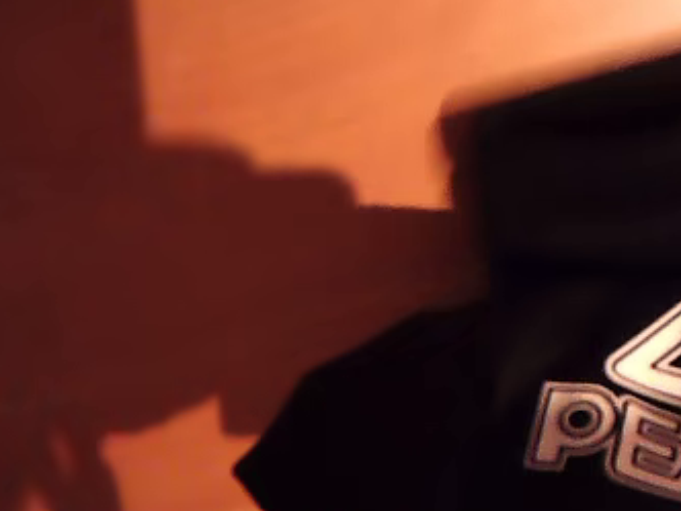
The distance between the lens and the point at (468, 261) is 20 cm.
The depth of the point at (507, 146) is 18 cm.
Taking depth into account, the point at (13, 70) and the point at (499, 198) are 10 cm apart.
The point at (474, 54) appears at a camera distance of 18 cm.
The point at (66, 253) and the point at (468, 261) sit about 9 cm from each other.
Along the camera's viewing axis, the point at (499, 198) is 19 cm out.
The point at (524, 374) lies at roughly 17 cm from the camera.
